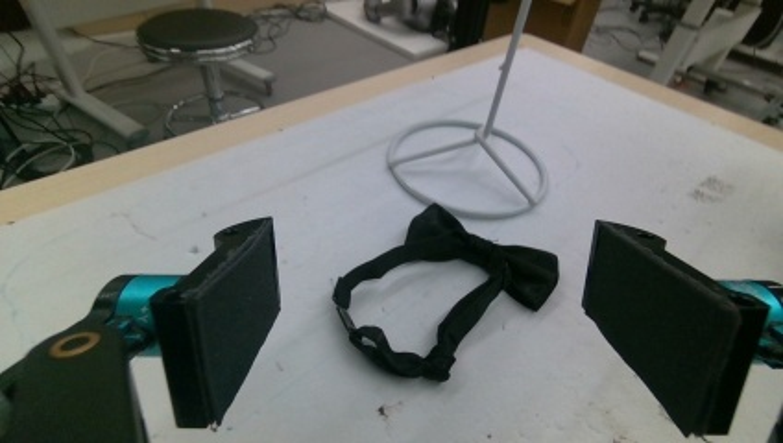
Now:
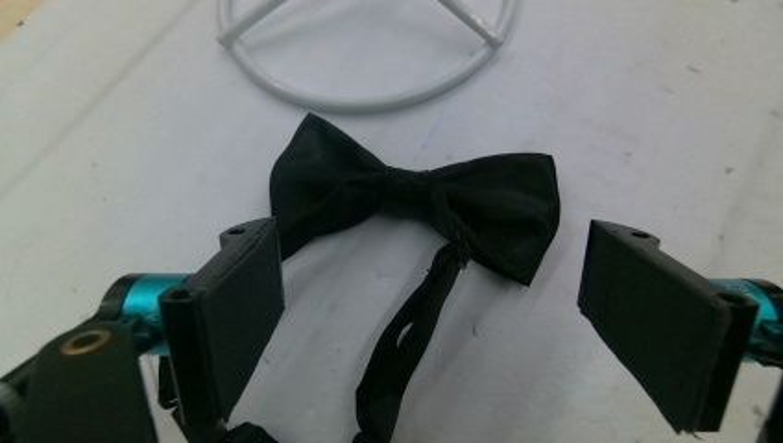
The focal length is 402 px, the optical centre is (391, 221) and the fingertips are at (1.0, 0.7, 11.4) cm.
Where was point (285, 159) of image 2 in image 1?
[419, 218]
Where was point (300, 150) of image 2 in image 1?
[427, 216]
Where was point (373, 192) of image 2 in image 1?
[462, 242]
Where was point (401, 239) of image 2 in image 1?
[470, 273]
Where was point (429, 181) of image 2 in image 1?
[493, 245]
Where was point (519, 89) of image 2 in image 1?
[543, 227]
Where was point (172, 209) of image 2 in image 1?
[344, 228]
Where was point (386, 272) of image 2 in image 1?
[459, 286]
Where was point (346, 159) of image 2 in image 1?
[449, 226]
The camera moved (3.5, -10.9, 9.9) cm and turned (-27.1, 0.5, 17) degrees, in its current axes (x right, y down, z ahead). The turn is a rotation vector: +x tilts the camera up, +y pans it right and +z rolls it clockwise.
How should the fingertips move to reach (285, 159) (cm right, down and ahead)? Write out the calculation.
Match in image 1: (419, 218)
Lens distortion: small
Without the rotation = (419, 218) rotated by (27.1, -0.5, -17) degrees = (386, 5)
Disparity in y = 5 - 159 = -154 px
Pixels from centre = 5 - 221 = -216 px
Depth = (focal length * move down - pixels from centre * move ahead) / disparity = (402 * (-10.9) - (-216) * 9.9) / (-154) = (-4381.8 - (-2138.4)) / (-154) = -2243.4 / (-154) = 14.6 cm
Right of the camera = (x - centre x) * depth / focal length = (285 - 391) * 14.6 / 402 = -3.8 cm
Down from the camera = (y - centre y) * depth / focal length = (159 - 221) * 14.6 / 402 = -2.3 cm
Offset = (right, down, depth) - fingertips = (-3.8, -2.3, 14.6) - (1.0, 0.7, 11.4) = (-4.8, -3.0, 3.2) cm
Would closing now pinch that exact spot? no
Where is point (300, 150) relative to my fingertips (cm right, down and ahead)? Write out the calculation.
Match in image 1: (427, 216)
Lens distortion: small
Without the rotation = (427, 216) rotated by (27.1, -0.5, -17) degrees = (394, 0)
Disparity in y = 0 - 150 = -150 px
Pixels from centre = 0 - 221 = -221 px
Depth = (focal length * move down - pixels from centre * move ahead) / disparity = (402 * (-10.9) - (-221) * 9.9) / (-150) = (-4381.8 - (-2187.9)) / (-150) = -2193.9 / (-150) = 14.6 cm
Right of the camera = (x - centre x) * depth / focal length = (300 - 391) * 14.6 / 402 = -3.3 cm
Down from the camera = (y - centre y) * depth / focal length = (150 - 221) * 14.6 / 402 = -2.6 cm
Offset = (right, down, depth) - fingertips = (-3.3, -2.6, 14.6) - (1.0, 0.7, 11.4) = (-4.3, -3.3, 3.2) cm
Would closing now pinch that exact spot? no
